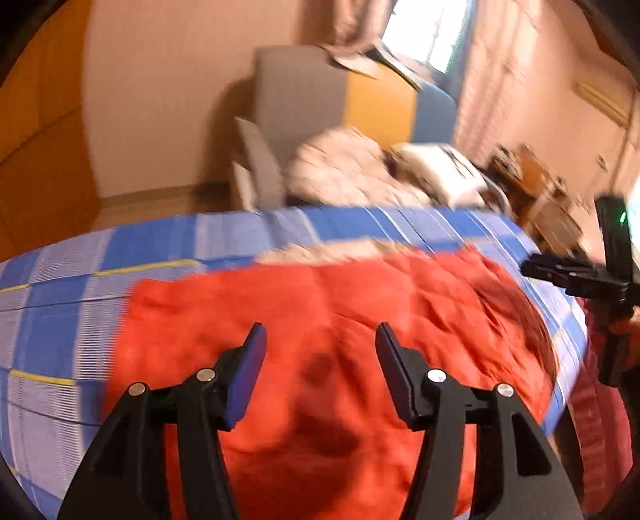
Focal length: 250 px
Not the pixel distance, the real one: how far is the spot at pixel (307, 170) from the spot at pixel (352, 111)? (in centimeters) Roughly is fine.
The estimated distance from the spot at pixel (352, 111) to the spot at pixel (307, 170) is 46 cm.

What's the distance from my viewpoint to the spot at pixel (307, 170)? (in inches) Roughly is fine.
The distance between the lens and the spot at pixel (307, 170) is 28 in.

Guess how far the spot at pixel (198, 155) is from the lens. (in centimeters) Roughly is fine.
In this image, the depth of the spot at pixel (198, 155) is roughly 113 cm.

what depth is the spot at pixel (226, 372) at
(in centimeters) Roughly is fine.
The distance from the camera to the spot at pixel (226, 372) is 8 cm.

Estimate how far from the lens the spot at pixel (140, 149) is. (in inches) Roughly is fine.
Measured from the camera, the spot at pixel (140, 149) is 38 in away.

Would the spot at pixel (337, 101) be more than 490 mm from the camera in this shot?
Yes

